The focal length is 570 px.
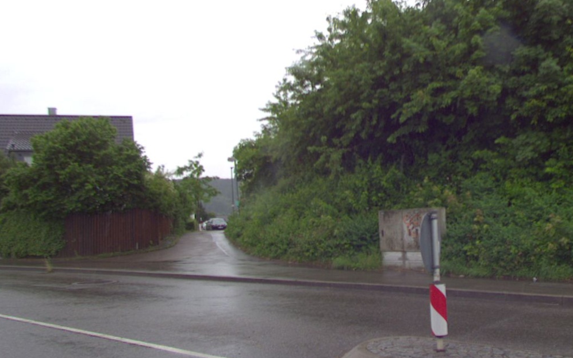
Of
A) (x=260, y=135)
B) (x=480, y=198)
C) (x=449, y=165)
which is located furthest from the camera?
(x=260, y=135)

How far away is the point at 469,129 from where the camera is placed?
18250 millimetres

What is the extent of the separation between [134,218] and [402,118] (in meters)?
13.2

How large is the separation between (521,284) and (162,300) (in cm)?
785

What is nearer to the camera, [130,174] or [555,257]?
[555,257]

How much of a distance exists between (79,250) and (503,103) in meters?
17.0

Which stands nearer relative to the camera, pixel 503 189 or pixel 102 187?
pixel 503 189

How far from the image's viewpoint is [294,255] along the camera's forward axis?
17803mm

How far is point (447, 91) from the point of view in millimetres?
16208

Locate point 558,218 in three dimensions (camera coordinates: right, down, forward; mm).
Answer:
(6068, 847, 12166)

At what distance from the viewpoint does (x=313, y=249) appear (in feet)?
55.9

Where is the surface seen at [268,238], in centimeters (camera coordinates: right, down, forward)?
(-60, 202, 1983)

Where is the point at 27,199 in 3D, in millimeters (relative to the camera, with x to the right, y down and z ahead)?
(-10293, 857, 24323)

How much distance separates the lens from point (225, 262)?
62.8ft

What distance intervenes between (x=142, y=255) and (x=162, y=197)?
2.71 metres

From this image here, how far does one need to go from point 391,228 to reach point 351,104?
405 cm

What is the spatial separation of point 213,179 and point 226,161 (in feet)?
64.1

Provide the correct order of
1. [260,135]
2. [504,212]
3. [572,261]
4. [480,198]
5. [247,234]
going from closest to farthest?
[572,261] < [504,212] < [480,198] < [247,234] < [260,135]

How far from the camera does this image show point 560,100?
14.6 meters

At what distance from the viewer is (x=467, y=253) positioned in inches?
534

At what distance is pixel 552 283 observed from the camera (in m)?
12.1

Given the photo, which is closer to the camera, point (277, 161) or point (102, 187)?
point (102, 187)

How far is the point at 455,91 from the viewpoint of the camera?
16.2 m
